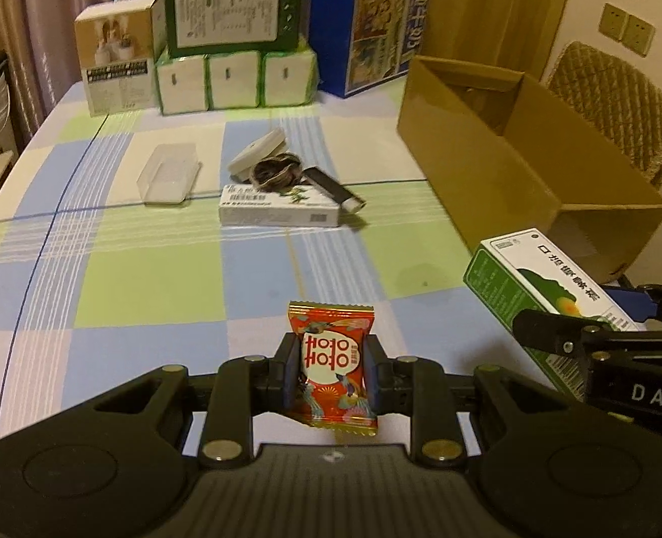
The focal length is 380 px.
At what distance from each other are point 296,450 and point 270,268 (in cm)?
30.2

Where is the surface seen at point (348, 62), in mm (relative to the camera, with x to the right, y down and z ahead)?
(28, -343, 559)

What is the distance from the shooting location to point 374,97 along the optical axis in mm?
631

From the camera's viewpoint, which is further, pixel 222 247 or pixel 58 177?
pixel 58 177

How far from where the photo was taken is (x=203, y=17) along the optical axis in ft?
1.408

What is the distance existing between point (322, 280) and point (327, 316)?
0.194m

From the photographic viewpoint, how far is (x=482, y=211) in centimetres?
36.1

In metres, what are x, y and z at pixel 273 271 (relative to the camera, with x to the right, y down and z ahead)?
(-0.055, 0.002, 0.356)

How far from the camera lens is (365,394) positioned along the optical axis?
13.8 centimetres

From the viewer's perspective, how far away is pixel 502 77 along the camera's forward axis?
49.1 cm

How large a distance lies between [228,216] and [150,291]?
0.116 metres

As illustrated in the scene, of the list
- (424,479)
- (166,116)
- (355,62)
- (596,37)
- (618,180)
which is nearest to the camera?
(424,479)

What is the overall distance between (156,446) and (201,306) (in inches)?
10.81

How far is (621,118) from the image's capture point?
63.4cm

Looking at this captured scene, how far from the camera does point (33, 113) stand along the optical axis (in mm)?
1145

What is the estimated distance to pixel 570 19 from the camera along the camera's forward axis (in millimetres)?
718

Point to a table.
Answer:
[141,284]

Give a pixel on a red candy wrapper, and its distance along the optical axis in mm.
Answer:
[334,368], 145 mm

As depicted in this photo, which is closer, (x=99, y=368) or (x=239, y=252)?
(x=99, y=368)
